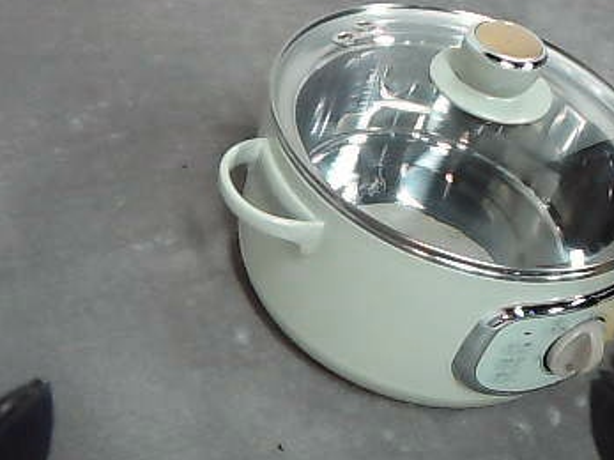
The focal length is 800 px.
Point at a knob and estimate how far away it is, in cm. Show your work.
Pixel: (575, 352)
Opposite edges: (545, 366), (604, 337)
Apparent size = √((604 − 545)² + (366 − 337)²) = 66 px
Physical size ≈ 3.4 cm
Depth = focal length × physical size ÷ apparent size = 800 × 3.4 ÷ 66 = 41.2 cm
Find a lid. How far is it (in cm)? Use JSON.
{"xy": [499, 181], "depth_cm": 57.3}
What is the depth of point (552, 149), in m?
0.55
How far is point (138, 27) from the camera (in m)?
0.70
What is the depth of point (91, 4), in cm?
71.4
